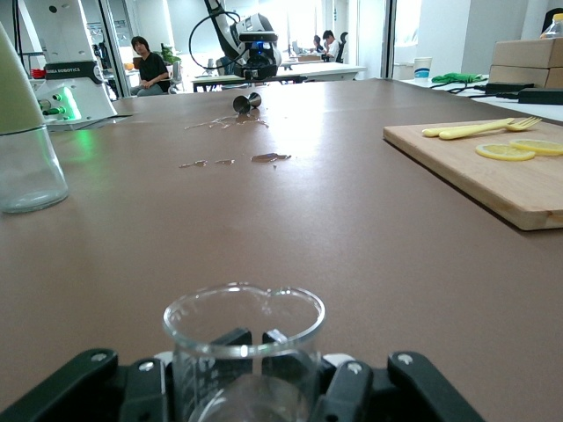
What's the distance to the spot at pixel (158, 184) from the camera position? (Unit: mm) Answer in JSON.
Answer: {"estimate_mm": 424}
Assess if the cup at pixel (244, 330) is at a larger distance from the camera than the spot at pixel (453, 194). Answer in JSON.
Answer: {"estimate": false}
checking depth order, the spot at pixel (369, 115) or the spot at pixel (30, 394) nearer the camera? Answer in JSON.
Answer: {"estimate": "spot at pixel (30, 394)"}
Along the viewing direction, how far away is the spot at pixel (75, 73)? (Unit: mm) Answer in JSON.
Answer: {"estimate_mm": 840}
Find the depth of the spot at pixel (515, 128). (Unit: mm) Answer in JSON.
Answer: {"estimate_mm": 482}
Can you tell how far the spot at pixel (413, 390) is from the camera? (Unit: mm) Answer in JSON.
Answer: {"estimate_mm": 95}
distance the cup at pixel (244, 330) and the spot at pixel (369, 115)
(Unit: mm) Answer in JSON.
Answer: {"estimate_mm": 704}
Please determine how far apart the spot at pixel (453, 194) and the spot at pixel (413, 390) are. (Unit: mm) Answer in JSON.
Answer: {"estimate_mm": 284}
